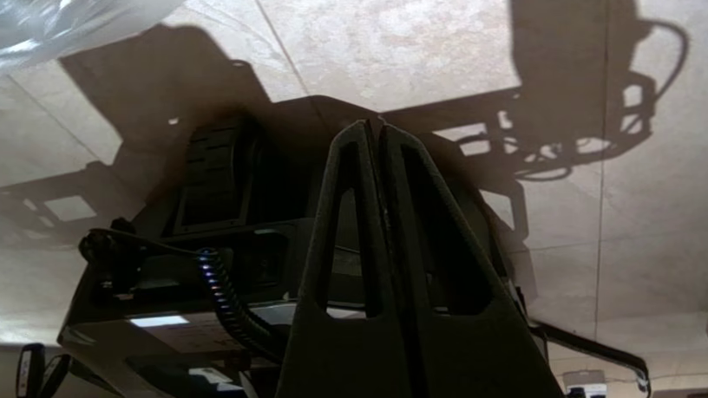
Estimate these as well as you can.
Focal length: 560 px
Is pixel <166, 248> out past 0.2 metres from the camera? -> Yes
Is pixel <490, 28> out past 1 metre from the camera? -> No
Is pixel <85, 281> out past 0.22 metres from the camera? -> Yes
Is pixel <48, 166> out past 1.1 metres from the camera? -> No
Is pixel <41, 107> out past 0.42 metres from the camera? -> Yes
Is pixel <114, 305> out past 0.22 metres from the camera? -> Yes
what's the real distance pixel <621, 44> to pixel <166, 248>
Reply in plain English. -> The straight-line distance between pixel <621, 44> and pixel <166, 248> is 0.477 metres.
